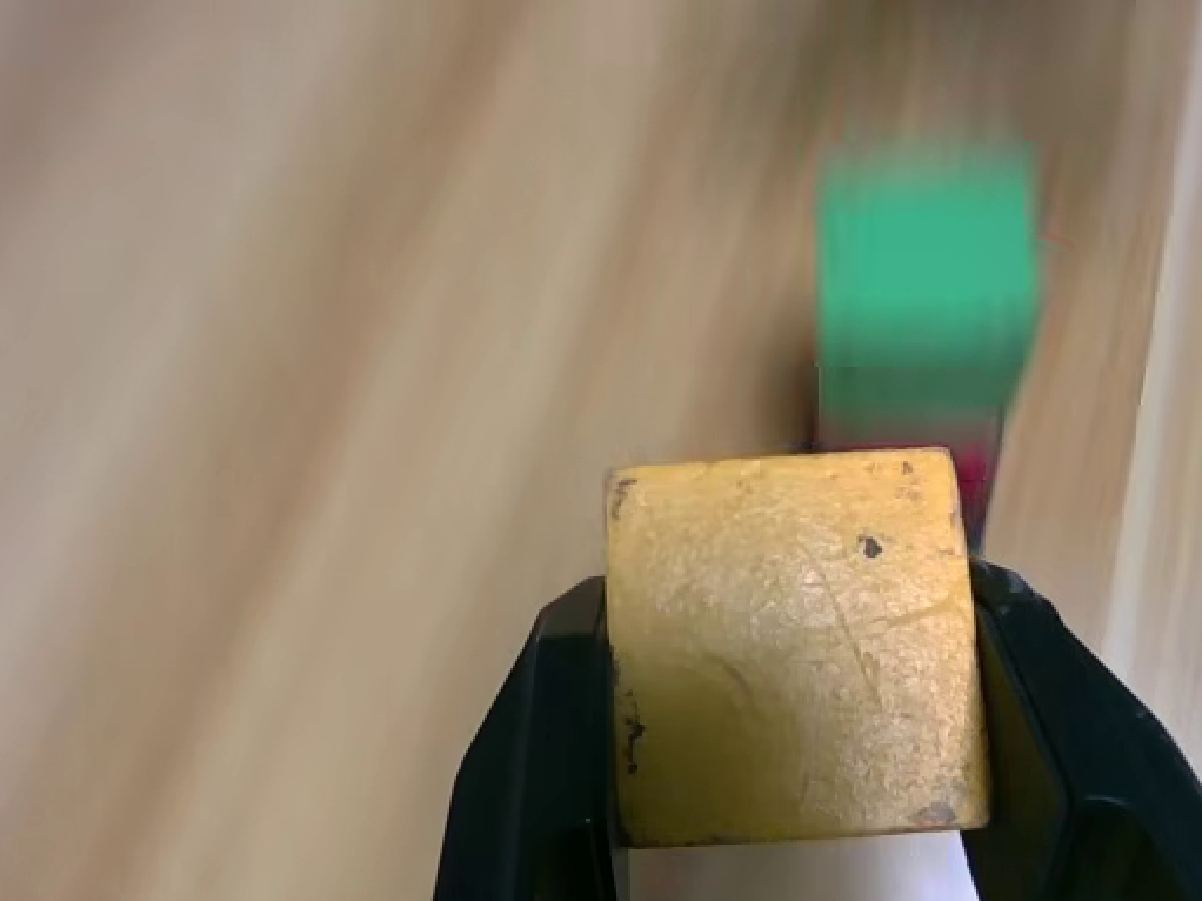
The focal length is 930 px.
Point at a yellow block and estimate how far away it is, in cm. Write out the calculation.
Location: (800, 652)
Edge pixels: (783, 458), (806, 838)
Apparent size = √((806 - 783)² + (838 - 458)²) = 381 px
Actual size ≈ 4.2 cm
Distance from the camera = focal length × actual size / apparent size = 930 × 4.2 / 381 = 10.3 cm
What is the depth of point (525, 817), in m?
0.082
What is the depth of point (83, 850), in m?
0.238
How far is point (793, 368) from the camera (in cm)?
25.9
